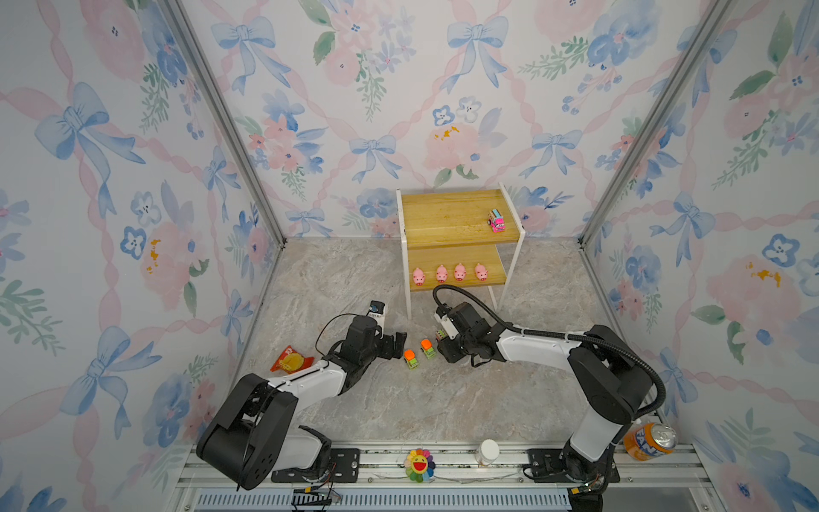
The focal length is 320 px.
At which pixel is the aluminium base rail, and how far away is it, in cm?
(619, 480), 73.2 cm
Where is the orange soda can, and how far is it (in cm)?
(651, 440), 69.4 cm
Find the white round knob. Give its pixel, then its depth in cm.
(488, 451), 70.8 cm
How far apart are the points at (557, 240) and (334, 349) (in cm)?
93.7
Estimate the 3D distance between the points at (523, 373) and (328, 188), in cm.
85.5
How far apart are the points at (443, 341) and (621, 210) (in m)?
0.754
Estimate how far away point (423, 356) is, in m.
0.927
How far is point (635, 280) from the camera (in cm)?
98.6
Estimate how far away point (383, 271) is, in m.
1.132
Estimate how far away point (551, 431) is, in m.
0.806
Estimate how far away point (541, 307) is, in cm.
103.9
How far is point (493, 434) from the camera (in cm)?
80.6
